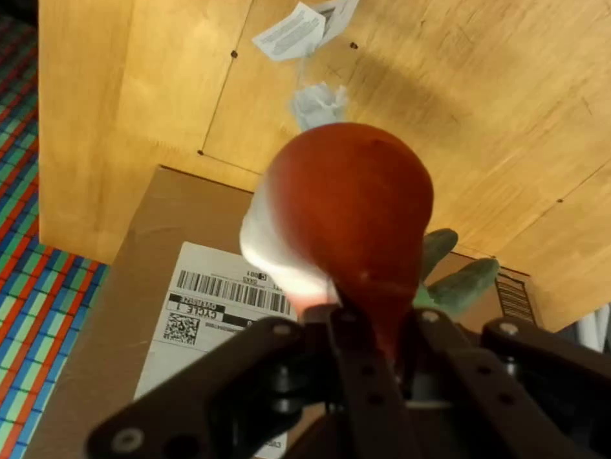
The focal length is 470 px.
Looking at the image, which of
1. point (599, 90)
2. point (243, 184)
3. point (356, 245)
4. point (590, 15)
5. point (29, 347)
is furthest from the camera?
point (29, 347)

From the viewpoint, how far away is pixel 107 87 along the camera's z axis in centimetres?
38.4

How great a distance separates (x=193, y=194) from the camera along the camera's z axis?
0.431m

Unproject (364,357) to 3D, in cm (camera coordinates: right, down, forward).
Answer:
(1.3, 2.7, 10.2)

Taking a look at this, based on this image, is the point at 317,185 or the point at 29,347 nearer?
the point at 317,185

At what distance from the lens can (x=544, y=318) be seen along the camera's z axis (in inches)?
22.08

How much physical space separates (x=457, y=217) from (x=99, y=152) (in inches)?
13.54

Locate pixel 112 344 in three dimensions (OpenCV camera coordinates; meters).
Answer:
(-0.132, 0.078, 0.317)

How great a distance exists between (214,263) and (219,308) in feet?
0.142

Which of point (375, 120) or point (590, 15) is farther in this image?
point (375, 120)

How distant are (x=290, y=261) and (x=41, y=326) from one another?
0.702 m

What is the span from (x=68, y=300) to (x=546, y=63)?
73.2 centimetres

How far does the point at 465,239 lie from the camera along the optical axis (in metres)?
0.480

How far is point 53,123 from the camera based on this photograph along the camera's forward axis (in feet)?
1.364

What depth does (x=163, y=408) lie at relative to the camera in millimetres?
90

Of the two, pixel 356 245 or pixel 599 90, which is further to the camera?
pixel 599 90

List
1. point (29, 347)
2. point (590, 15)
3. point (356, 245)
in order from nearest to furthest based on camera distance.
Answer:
1. point (356, 245)
2. point (590, 15)
3. point (29, 347)

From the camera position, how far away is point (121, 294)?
344 mm

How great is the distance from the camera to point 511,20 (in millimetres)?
321

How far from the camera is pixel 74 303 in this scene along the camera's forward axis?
0.758 metres

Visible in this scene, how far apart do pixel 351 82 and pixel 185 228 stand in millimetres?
181

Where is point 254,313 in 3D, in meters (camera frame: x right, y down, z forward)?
(-0.040, 0.064, 0.364)

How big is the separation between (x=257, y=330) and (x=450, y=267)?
1.276 feet
